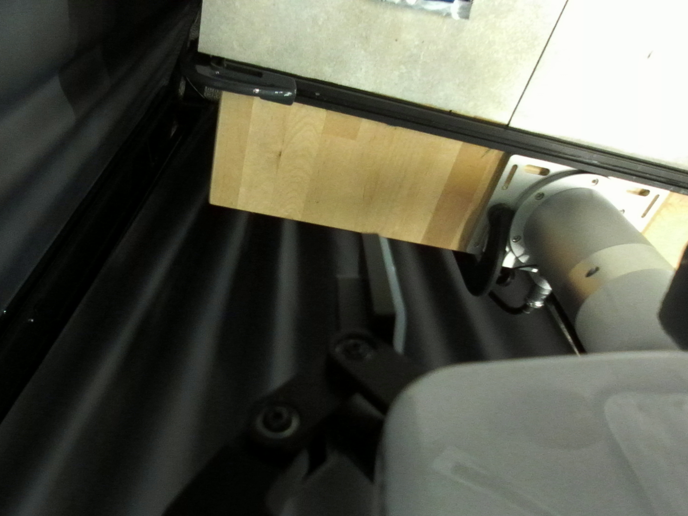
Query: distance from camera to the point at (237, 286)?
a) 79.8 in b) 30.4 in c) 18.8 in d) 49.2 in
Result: b
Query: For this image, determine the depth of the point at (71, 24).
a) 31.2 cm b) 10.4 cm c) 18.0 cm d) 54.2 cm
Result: d
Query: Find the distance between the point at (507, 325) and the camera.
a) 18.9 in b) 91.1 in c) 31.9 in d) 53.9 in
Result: c
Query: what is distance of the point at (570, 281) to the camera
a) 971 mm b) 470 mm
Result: b
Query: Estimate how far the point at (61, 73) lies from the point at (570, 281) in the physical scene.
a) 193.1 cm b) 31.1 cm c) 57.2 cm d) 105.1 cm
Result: c
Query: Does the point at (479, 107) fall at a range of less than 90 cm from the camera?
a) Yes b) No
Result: a
